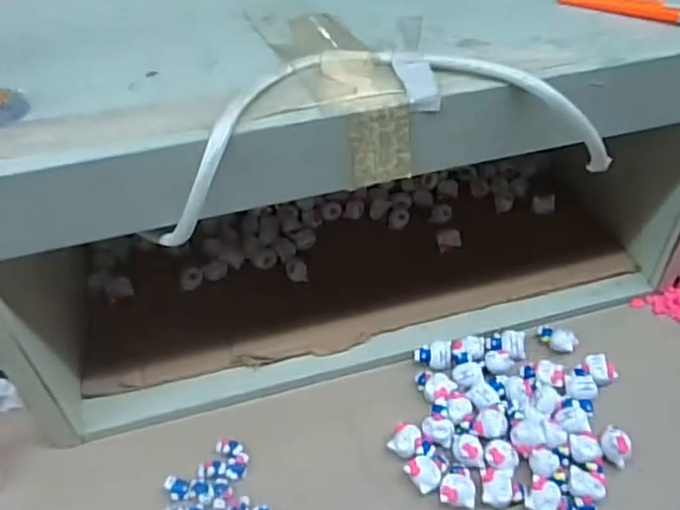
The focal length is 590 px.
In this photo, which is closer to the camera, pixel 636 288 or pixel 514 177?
pixel 636 288

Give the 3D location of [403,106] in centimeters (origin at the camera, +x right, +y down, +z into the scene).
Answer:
(3.9, -9.3, 36.1)

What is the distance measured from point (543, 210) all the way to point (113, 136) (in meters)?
0.47

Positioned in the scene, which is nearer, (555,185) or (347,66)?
(347,66)

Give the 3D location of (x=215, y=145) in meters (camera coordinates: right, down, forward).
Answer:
(-0.072, -0.064, 0.338)

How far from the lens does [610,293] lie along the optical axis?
585 mm

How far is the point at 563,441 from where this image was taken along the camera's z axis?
0.47 meters

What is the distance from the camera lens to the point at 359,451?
499 millimetres

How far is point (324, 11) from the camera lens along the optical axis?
464 millimetres

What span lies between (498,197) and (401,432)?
307mm

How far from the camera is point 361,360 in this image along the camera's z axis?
54.9 cm

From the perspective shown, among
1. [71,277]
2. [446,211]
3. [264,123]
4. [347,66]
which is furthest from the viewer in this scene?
[446,211]

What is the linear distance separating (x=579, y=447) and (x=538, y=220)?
26.2cm

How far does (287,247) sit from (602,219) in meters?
0.34

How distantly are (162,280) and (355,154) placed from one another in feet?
1.07

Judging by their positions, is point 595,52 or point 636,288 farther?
point 636,288

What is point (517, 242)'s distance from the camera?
24.91 inches

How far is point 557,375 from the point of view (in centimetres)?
51.5

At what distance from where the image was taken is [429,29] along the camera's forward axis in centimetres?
43.0

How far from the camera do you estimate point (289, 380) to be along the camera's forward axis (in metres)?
0.54

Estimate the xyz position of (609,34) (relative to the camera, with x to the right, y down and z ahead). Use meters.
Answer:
(0.192, -0.157, 0.411)

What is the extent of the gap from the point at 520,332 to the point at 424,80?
278 millimetres

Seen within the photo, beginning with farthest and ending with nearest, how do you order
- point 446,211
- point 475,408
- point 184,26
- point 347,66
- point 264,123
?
point 446,211 → point 475,408 → point 184,26 → point 347,66 → point 264,123
